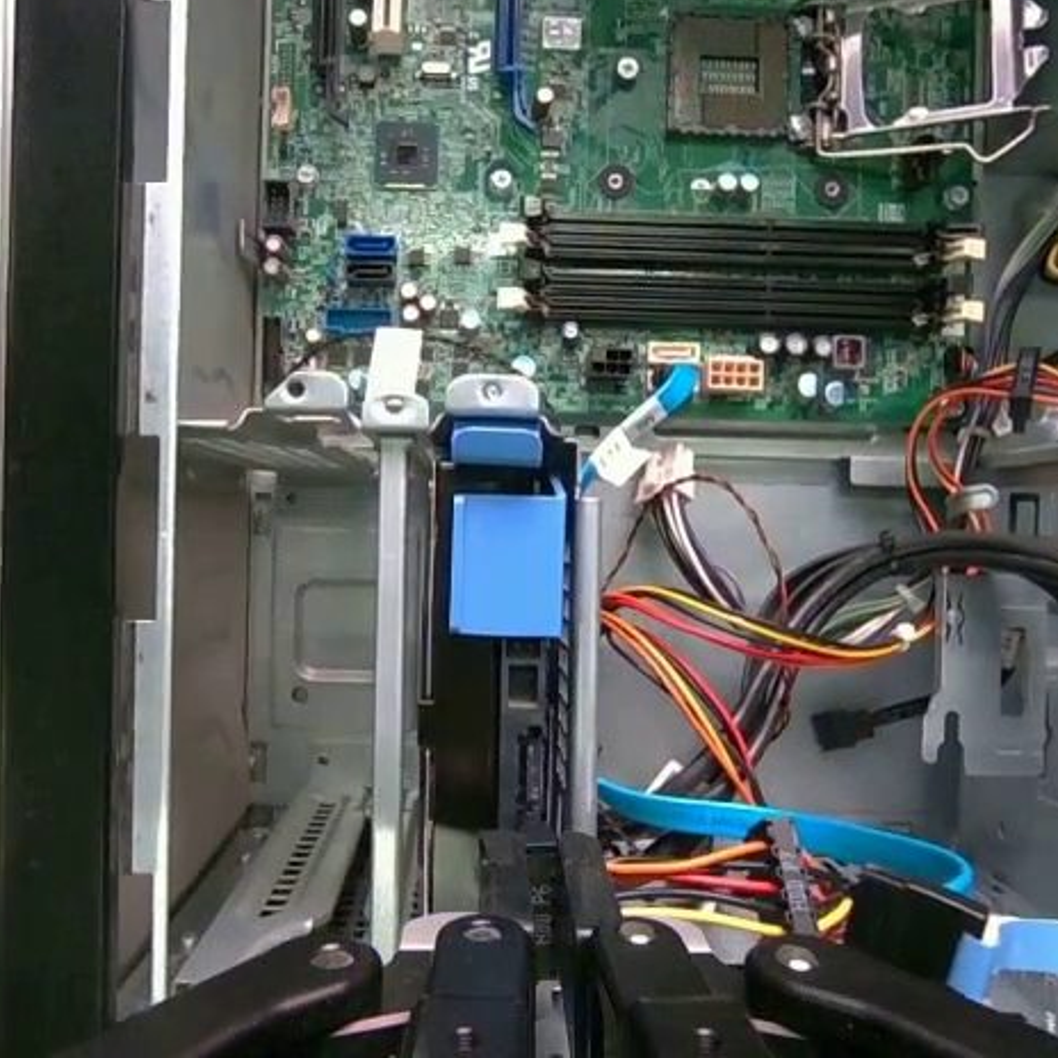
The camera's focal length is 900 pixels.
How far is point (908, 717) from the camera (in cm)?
31.9
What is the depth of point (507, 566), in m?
0.17
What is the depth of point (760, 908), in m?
0.17
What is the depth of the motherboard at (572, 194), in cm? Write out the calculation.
Actual size ≈ 24.2 cm
Endpoints: (263, 194), (970, 194)
Size in the image = 970 − 263 = 707 px
Distance = focal length × actual size / size in the image = 900 × 24.2 / 707 = 30.8 cm
